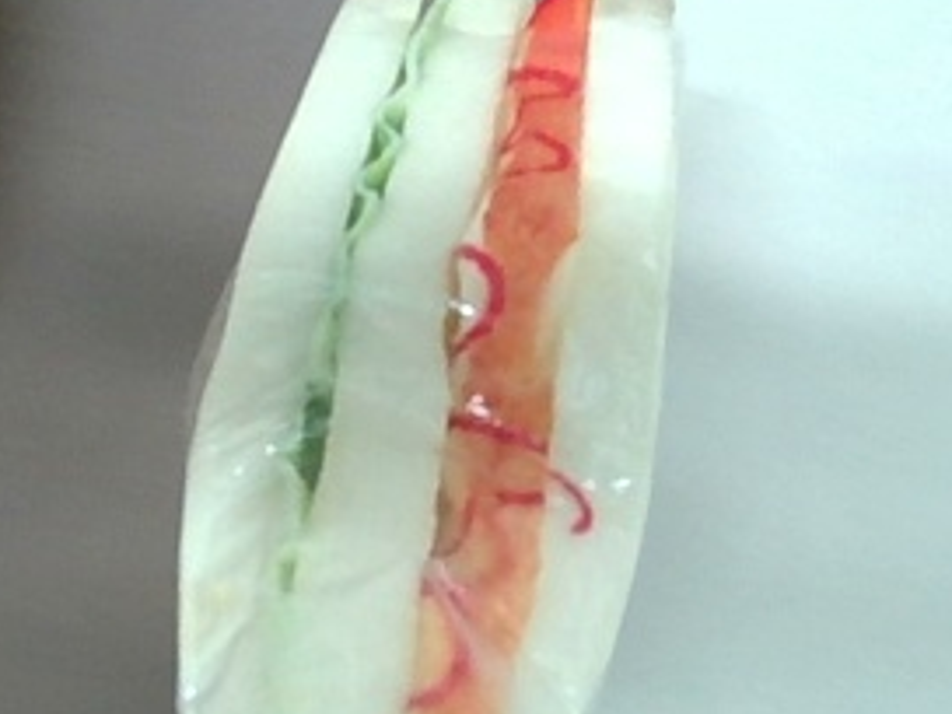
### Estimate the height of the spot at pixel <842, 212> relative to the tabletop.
It's 0.0cm up.

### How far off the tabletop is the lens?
The camera is at 28.7cm.

